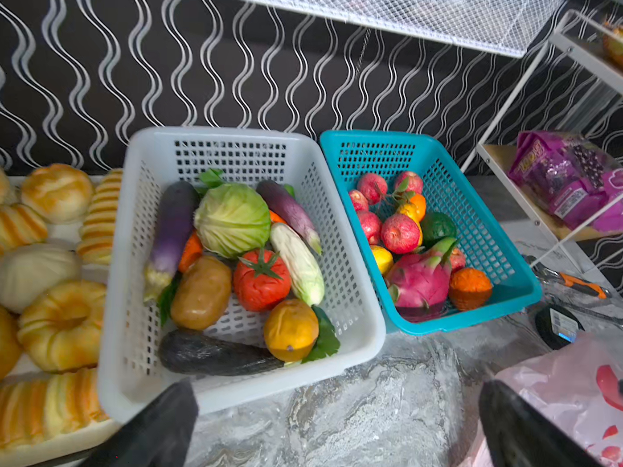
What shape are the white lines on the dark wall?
Wavy

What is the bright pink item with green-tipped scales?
A dragon fruit

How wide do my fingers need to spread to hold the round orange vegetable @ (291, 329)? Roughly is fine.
2 in

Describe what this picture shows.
Baskets of vegetables and fruit sit on a grey marbled surface beside a tray of bread, in front of a dark patterned wall.

